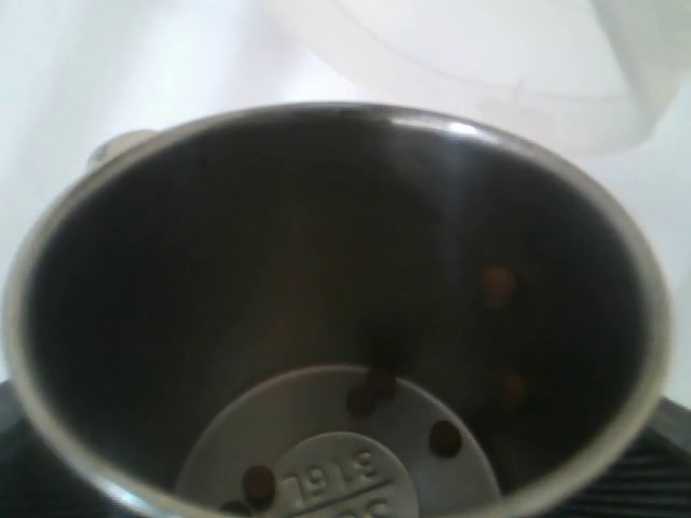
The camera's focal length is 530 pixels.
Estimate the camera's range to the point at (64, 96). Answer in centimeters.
37.5 centimeters.

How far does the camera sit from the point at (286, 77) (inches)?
14.5 inches.

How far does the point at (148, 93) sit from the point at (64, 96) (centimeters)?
5.9 centimeters.

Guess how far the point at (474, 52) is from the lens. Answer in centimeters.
35.8 centimeters.

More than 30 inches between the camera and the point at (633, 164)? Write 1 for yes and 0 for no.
0

